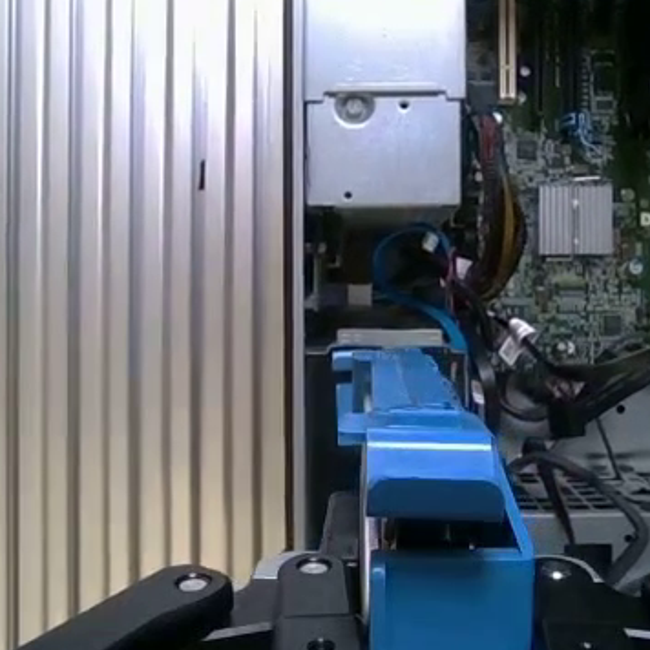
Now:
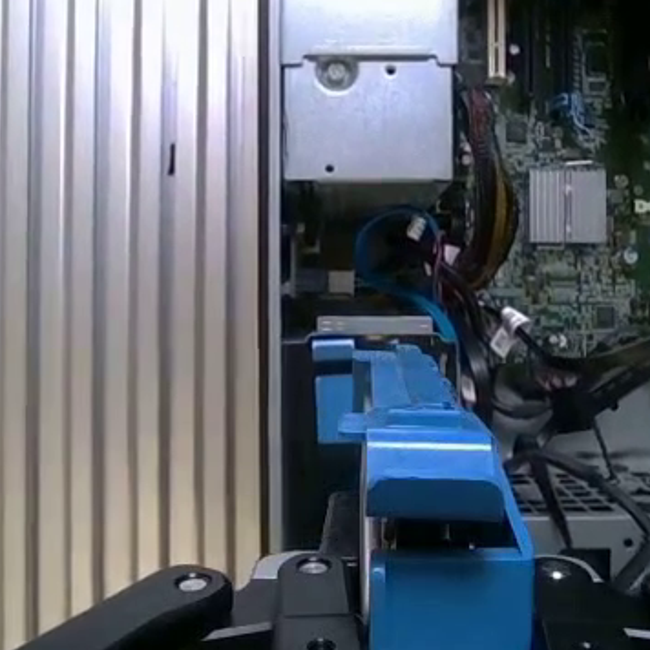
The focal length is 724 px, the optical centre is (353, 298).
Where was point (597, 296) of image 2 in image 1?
[604, 305]
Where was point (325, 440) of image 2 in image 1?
[341, 445]
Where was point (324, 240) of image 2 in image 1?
[344, 255]
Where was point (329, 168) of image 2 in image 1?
[347, 195]
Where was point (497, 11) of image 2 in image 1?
[508, 35]
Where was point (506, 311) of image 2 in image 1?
[514, 321]
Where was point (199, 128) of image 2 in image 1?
[228, 146]
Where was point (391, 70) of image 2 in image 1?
[405, 104]
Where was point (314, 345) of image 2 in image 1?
[335, 356]
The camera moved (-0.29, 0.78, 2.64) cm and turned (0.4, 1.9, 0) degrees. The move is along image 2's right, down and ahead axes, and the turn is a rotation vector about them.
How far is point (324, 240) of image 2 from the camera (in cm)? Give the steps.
In image 1: (344, 255)
Lens distortion: small
With the camera's turn undone = (344, 255) rotated by (-0.4, -1.9, 0) degrees = (320, 260)
Disparity in y = 260 - 240 = 20 px
Pixels from centre = 260 - 298 = -38 px
Depth = (focal length × move down - pixels from centre × move ahead) / disparity = (724 × 0.78 - (-38) × 2.64) / 20 = (564.72 - (-100.32)) / 20 = 665.04 / 20 = 33.3 cm
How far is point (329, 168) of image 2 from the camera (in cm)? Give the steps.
In image 1: (347, 195)
Lens distortion: small
With the camera's turn undone = (347, 195) rotated by (-0.4, -1.9, 0) degrees = (323, 200)
Disparity in y = 200 - 168 = 32 px
Pixels from centre = 200 - 298 = -98 px
Depth = (focal length × move down - pixels from centre × move ahead) / disparity = (724 × 0.78 - (-98) × 2.64) / 32 = (564.72 - (-258.72)) / 32 = 823.44 / 32 = 25.7 cm
